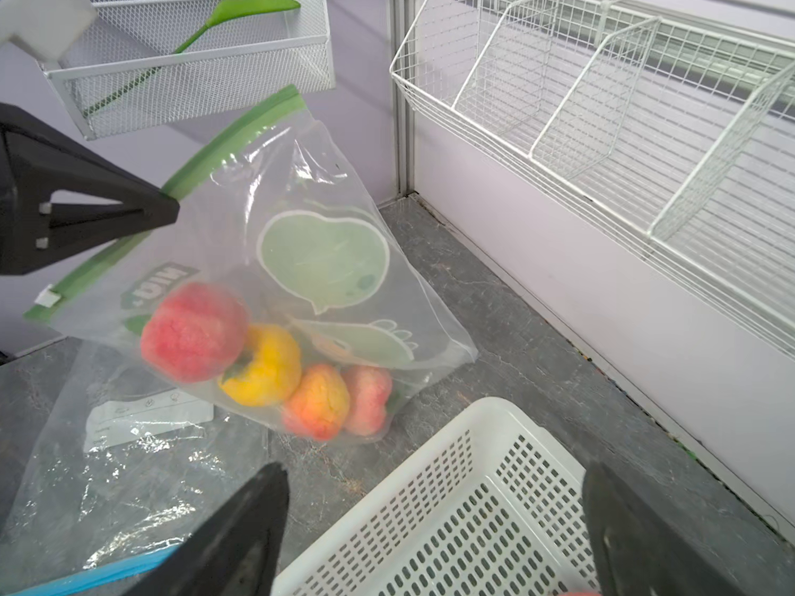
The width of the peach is 6.4cm.
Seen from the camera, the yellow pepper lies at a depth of 29.8cm.
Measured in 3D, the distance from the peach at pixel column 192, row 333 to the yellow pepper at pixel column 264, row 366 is 6.2cm.
